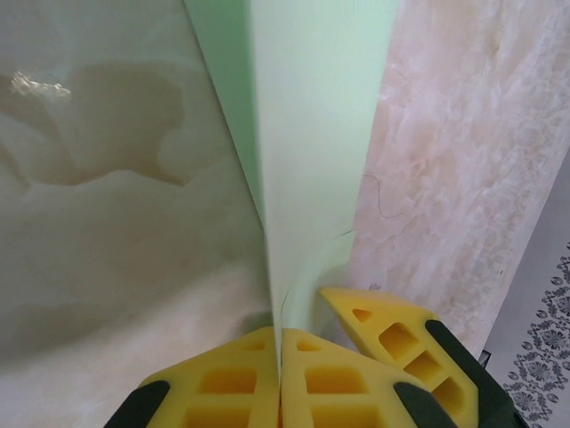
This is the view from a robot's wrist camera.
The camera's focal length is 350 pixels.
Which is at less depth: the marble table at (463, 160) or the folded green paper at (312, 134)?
The folded green paper.
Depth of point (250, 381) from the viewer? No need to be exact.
7 cm.
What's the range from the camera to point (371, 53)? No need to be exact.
13 cm.
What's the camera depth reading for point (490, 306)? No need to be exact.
46 cm.
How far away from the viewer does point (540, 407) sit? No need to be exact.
56 cm.
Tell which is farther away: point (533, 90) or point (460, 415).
Point (533, 90).
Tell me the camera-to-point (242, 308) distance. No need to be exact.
13 cm.
